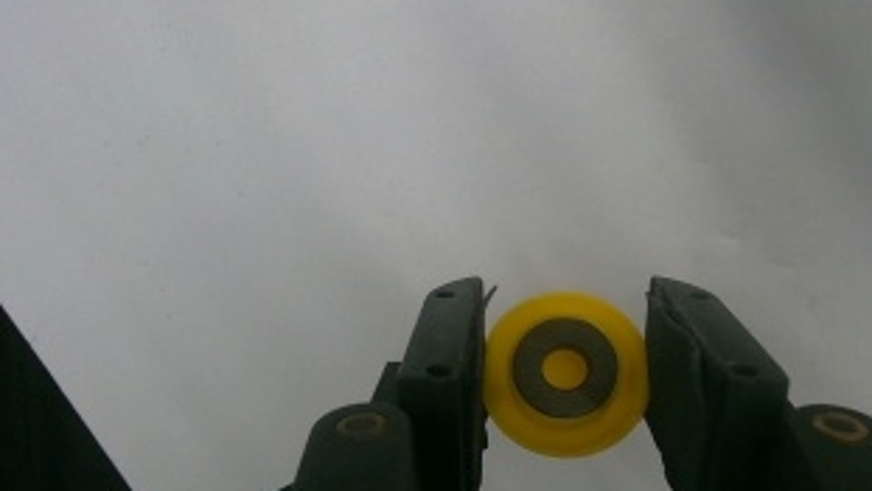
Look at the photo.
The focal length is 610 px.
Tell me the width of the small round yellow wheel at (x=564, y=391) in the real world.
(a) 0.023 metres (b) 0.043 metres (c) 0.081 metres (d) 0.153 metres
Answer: (a)
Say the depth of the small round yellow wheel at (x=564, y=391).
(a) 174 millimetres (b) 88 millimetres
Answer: (b)
